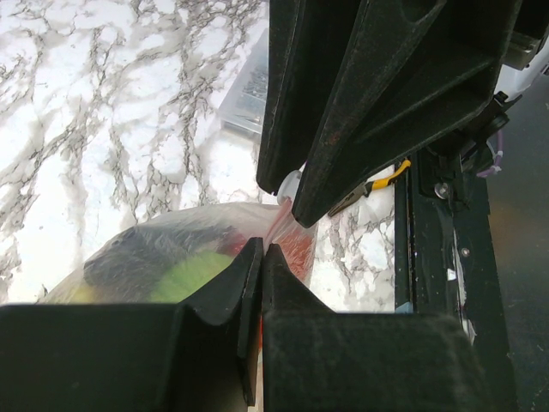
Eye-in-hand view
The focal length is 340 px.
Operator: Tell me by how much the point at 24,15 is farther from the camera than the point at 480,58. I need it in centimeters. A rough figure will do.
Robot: 44 cm
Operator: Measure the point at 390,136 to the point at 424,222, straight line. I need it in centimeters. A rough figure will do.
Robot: 41 cm
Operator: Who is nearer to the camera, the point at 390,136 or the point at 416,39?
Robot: the point at 416,39
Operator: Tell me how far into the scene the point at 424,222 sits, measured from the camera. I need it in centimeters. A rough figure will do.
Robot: 49 cm
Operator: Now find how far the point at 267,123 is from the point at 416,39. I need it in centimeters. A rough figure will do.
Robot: 6 cm
